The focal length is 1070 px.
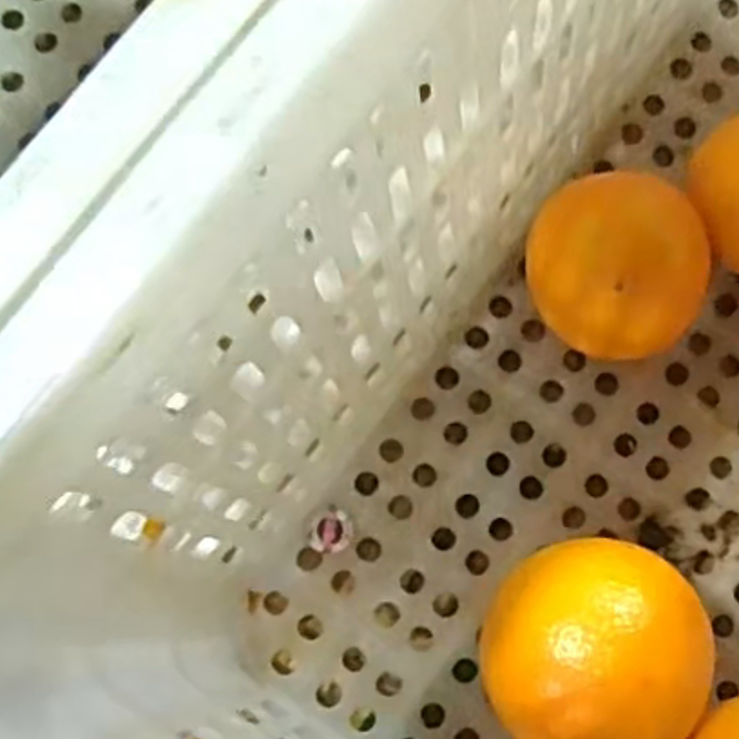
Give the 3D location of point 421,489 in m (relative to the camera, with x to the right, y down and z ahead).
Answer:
(0.028, 0.061, 0.541)

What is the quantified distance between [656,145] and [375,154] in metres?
0.282

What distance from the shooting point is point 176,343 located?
0.293 meters

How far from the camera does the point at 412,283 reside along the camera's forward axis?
0.447 metres

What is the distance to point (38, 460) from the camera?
27.1cm

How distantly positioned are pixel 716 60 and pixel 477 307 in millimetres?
193

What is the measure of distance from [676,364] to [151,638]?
0.286 meters

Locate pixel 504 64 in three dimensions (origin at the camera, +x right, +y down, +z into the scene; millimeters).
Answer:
(48, -102, 374)

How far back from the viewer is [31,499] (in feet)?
0.926

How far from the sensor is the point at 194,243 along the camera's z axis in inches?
10.64

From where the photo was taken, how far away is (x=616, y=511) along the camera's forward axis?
1.736ft

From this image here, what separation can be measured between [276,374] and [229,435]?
0.025 m

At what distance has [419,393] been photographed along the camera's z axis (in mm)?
550

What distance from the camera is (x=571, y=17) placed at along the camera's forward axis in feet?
1.317

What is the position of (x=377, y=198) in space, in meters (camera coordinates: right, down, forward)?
(0.005, -0.053, 0.355)

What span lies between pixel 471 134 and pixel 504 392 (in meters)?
0.187

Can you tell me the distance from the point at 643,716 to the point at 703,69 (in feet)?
1.161

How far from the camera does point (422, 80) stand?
1.078 feet
